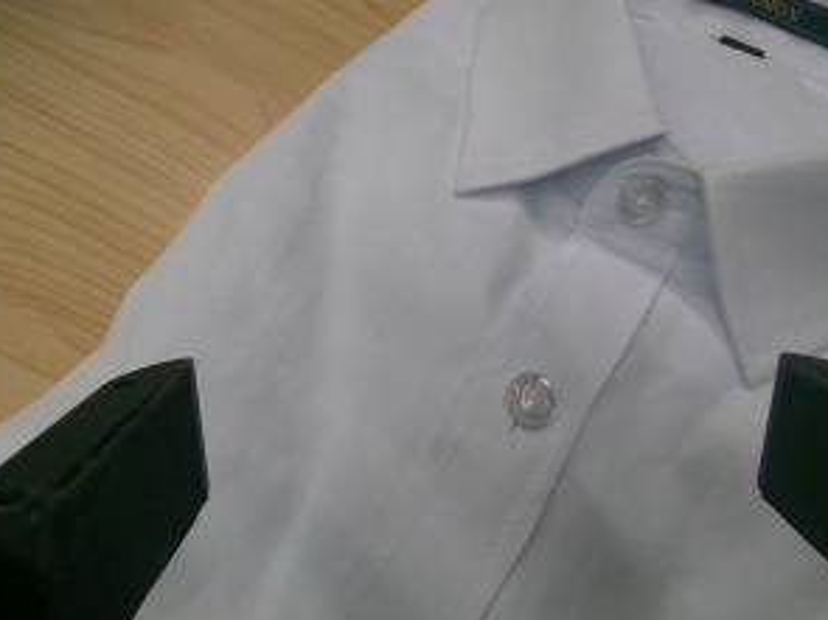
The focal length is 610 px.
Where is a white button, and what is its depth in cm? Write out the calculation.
Position in the image: (529, 391)
Edge pixels: (530, 374), (530, 427)
Span in pixels = 427 - 374 = 53 px
Real span ≈ 1.1 cm
Depth = focal length × real span / span in pixels = 610 × 1.1 / 53 = 12.7 cm
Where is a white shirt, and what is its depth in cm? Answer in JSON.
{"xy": [604, 203], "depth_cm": 14.7}
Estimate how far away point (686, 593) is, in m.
0.123
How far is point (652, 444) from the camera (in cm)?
13.2
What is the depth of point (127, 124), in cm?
19.4
